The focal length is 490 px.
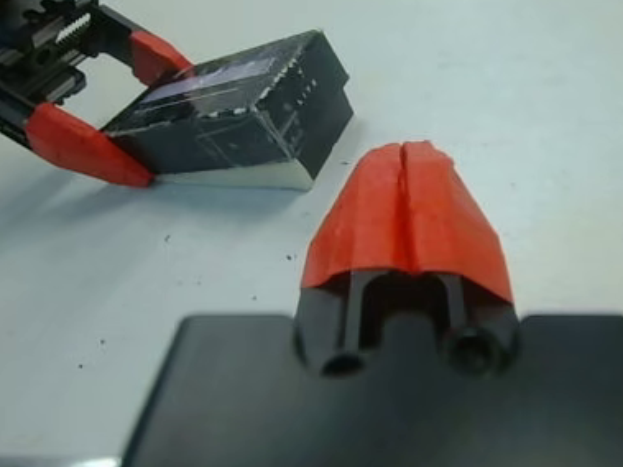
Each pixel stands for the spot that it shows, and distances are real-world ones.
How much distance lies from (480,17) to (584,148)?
11.3 centimetres

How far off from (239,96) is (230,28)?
0.566 ft

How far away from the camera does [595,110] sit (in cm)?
16.5

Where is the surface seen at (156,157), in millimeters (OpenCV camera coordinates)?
(-68, -35, 235)

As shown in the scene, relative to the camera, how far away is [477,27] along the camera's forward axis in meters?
0.23

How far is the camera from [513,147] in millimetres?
171

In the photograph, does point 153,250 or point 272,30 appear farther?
point 272,30

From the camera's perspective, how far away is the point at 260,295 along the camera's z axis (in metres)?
0.18

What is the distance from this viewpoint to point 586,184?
0.15 m

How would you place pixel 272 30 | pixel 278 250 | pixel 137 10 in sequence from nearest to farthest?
pixel 278 250 < pixel 272 30 < pixel 137 10

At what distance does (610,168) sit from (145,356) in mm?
168

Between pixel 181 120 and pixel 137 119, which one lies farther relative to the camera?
pixel 137 119

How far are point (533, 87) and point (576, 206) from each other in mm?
67

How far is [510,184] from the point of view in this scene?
16.1 cm

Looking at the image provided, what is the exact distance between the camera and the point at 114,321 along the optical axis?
199mm

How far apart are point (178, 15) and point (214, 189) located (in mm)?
233

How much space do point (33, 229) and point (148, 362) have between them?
131mm

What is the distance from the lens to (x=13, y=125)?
25.0cm

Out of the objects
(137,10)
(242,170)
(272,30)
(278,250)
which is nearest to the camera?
(278,250)

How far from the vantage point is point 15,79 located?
9.85 inches

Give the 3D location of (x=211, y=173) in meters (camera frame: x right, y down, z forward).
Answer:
(-0.043, -0.027, 0.225)

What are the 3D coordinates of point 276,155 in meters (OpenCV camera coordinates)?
(-0.013, -0.031, 0.196)

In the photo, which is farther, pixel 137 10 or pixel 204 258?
pixel 137 10
